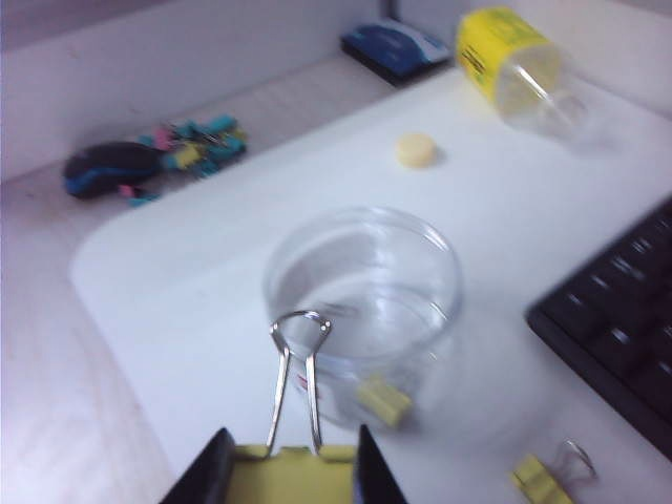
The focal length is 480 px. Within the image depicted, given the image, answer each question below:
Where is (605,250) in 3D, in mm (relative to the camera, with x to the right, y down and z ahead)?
(155, 0, 282)

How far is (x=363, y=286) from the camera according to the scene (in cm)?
31.1

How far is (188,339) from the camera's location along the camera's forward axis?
30.2 cm

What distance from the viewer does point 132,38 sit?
1.722 feet

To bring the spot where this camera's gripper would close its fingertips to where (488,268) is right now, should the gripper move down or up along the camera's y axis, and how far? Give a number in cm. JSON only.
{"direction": "up", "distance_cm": 2.5}

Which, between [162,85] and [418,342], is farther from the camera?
[162,85]

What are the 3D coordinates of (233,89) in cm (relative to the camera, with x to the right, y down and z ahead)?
(-14.1, -20.8, 62.1)

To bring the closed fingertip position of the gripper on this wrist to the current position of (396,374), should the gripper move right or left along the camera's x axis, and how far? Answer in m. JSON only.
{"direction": "right", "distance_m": 0.039}

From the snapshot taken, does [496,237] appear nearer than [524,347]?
No

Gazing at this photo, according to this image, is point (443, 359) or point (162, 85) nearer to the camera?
point (443, 359)

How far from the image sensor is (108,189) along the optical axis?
19.75 inches

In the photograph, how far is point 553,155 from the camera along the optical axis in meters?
0.39

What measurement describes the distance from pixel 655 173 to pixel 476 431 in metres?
0.25

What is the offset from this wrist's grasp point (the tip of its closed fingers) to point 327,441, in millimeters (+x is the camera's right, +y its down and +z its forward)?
(1, 62, 153)

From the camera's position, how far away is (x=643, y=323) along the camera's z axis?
24.7 centimetres

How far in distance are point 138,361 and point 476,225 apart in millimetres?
243

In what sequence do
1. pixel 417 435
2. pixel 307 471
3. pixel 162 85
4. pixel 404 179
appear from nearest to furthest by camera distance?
pixel 307 471 < pixel 417 435 < pixel 404 179 < pixel 162 85

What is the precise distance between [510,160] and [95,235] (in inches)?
13.33

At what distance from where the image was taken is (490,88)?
419mm

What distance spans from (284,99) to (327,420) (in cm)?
45.9

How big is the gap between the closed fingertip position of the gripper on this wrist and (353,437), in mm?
164

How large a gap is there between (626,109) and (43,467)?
1.739 feet

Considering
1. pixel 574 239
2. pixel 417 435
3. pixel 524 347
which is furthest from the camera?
pixel 574 239

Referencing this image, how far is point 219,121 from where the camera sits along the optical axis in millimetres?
564

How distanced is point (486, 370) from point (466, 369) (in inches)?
0.42

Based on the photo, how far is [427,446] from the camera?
242mm

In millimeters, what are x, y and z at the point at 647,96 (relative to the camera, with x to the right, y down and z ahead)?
(263, -133, 413)
